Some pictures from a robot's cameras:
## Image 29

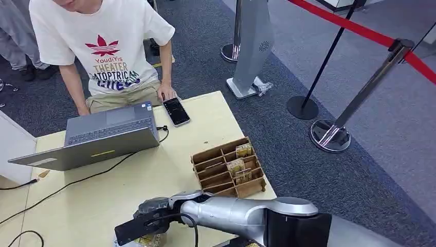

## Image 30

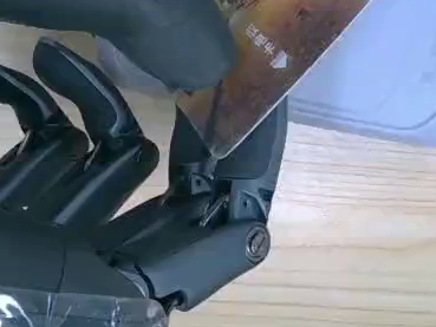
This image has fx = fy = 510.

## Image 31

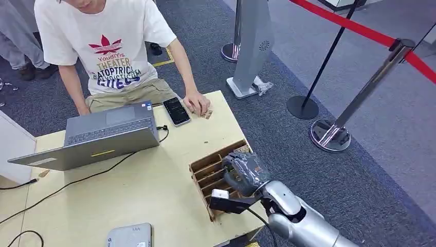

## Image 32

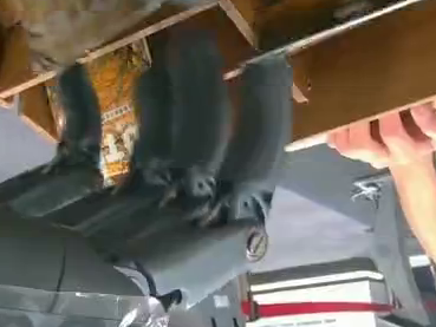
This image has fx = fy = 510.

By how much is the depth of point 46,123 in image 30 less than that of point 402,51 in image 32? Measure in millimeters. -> 32 mm.
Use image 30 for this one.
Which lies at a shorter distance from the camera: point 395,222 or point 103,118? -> Point 103,118.
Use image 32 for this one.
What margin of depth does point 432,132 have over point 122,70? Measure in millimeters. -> 235 mm.
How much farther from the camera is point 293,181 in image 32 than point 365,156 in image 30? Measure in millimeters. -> 3117 mm.
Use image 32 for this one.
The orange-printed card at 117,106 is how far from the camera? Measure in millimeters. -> 203 mm.
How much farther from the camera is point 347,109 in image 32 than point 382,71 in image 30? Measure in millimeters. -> 43 mm.
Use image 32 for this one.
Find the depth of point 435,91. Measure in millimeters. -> 179 mm.
